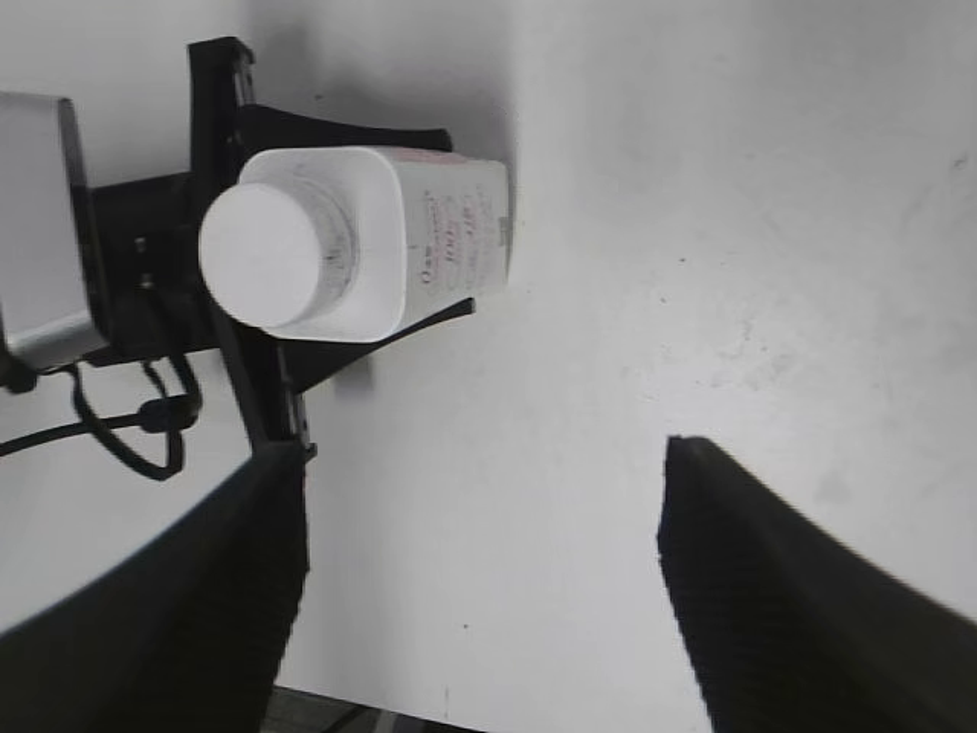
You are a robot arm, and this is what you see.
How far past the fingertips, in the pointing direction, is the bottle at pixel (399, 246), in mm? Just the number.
102
